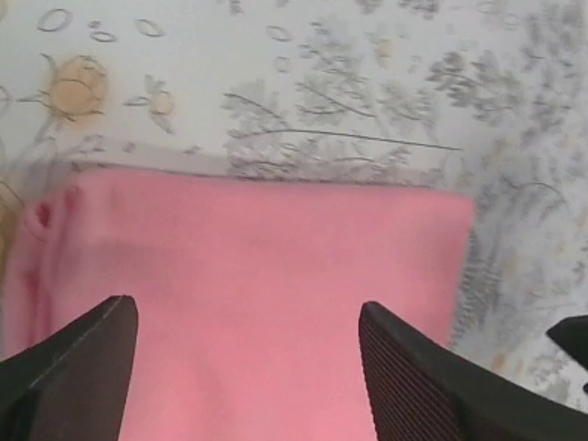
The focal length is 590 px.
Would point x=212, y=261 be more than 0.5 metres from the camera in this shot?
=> No.
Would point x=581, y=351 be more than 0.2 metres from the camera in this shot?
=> Yes.
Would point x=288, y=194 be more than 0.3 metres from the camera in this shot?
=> No.
